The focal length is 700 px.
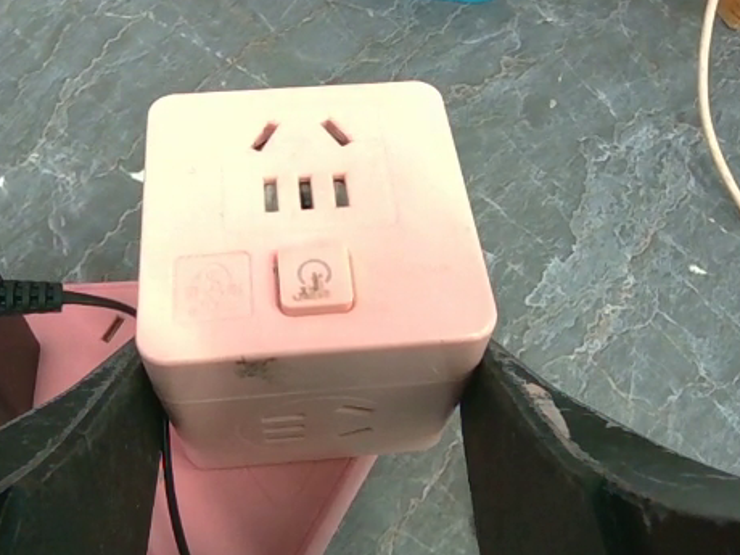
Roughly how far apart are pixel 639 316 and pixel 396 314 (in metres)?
0.140

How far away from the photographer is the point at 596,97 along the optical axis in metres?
0.255

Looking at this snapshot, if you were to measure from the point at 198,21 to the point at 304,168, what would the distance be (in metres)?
0.146

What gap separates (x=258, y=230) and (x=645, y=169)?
174 millimetres

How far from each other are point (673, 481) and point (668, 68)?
22.6 centimetres

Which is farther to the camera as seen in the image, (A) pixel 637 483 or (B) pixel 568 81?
(B) pixel 568 81

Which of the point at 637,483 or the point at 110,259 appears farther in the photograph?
the point at 110,259

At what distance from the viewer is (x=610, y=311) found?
22.6 cm

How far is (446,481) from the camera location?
0.200 meters

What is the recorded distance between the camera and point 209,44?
241mm

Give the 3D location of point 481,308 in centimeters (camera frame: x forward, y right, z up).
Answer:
(11.5, 1.8, -0.5)

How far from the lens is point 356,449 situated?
14.9 cm

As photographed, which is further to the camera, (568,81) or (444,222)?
(568,81)

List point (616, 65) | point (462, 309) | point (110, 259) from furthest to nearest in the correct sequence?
point (616, 65) > point (110, 259) > point (462, 309)

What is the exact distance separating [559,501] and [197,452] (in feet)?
0.260

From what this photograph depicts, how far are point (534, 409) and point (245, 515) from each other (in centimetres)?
7.8

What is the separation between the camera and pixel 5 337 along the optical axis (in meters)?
0.140

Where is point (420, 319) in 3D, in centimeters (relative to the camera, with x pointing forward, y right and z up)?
(11.3, 0.8, -0.7)

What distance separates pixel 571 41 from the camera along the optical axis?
26.2cm

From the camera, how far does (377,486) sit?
19.6cm

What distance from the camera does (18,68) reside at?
228mm

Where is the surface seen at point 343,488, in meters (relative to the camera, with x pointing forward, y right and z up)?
(0.167, -0.007, -0.050)

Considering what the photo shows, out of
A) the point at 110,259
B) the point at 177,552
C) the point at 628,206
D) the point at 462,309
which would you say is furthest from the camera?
the point at 628,206
